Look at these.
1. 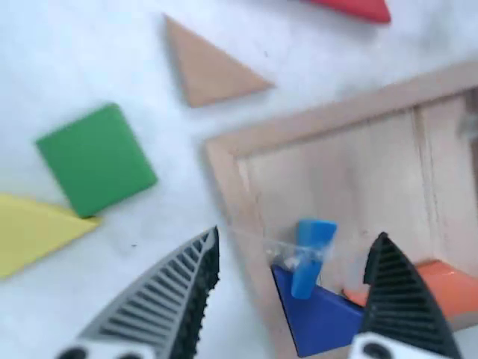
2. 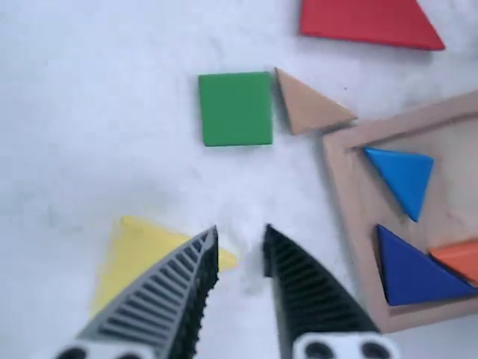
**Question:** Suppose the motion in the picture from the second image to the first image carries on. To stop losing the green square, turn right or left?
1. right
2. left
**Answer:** 2

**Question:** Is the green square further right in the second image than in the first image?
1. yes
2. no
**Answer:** 1

